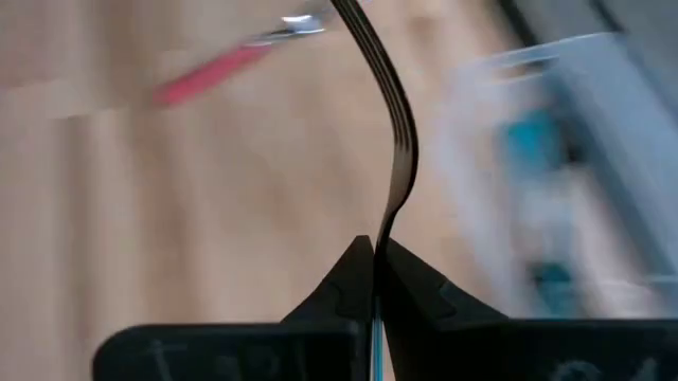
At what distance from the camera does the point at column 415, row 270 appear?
79 millimeters
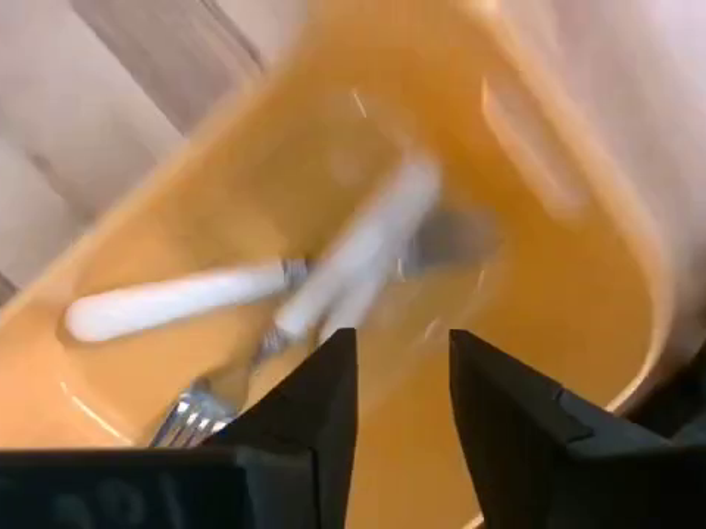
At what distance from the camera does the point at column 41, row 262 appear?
185 millimeters
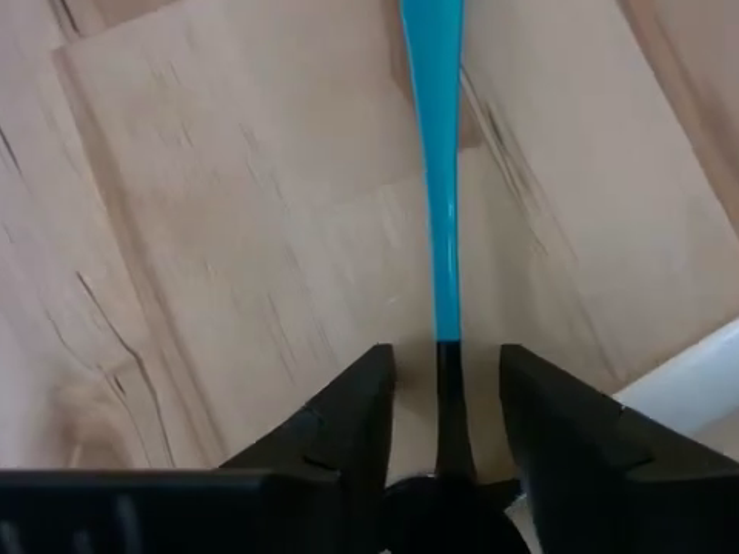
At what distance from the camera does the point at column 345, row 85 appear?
109 millimeters
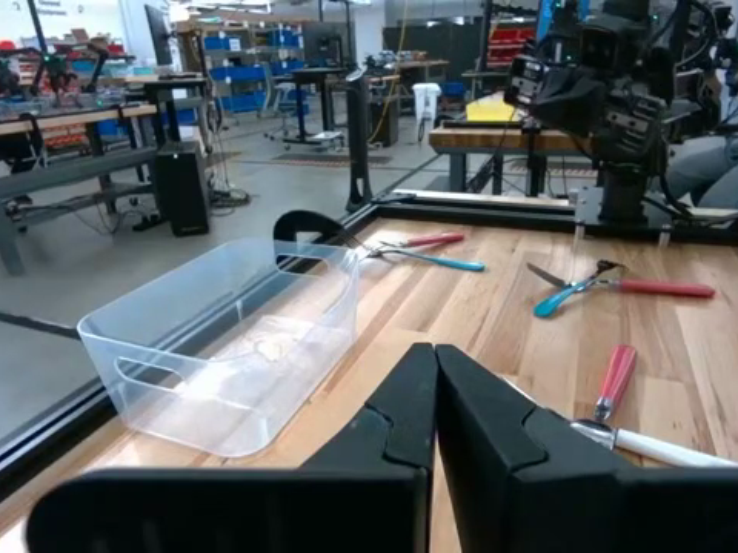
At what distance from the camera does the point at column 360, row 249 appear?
684 millimeters
